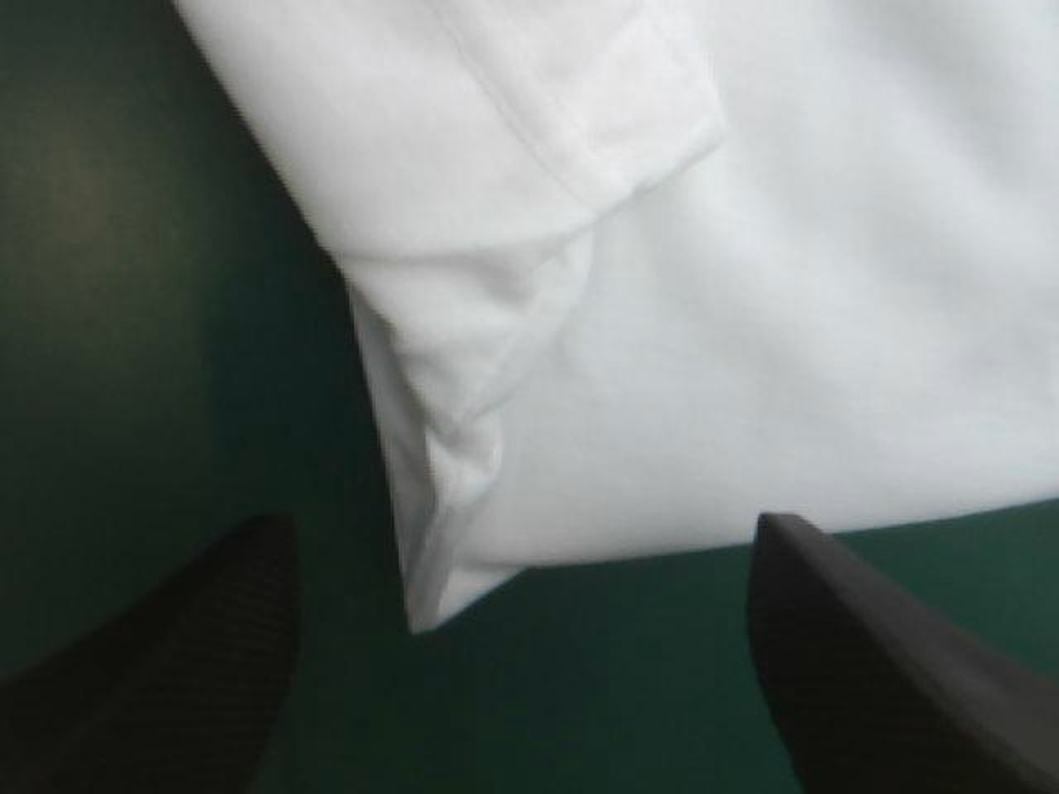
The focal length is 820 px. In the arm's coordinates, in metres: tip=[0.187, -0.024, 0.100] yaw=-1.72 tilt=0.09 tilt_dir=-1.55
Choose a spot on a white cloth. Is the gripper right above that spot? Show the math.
White cloth: pixel (619, 368)
Going straight down, the gripper lands at: (520, 497)
Error right in the picture: about 0.018 m
Error up in the picture: about 0.022 m
Picture right, in the arm's axes = (cos(yaw), sin(yaw)) = (cos(-1.72), sin(-1.72)) = (-0.149, -0.989)
Picture up, in the arm's axes = (-sin(yaw), cos(yaw)) = (0.989, -0.149)
Move = error right * picture right + error up * picture up = 0.018 * (-0.149, -0.989) + 0.022 * (0.989, -0.149) = (0.019, -0.021) m
Target = tip + move = (0.187, -0.024) + (0.019, -0.021) = (0.206, -0.045) m
Distance to move = sqrt(0.019^2 + (-0.021)^2) = 0.028 m
Lined up (within 0.02 m)? 0.028 >= 0.02, so no
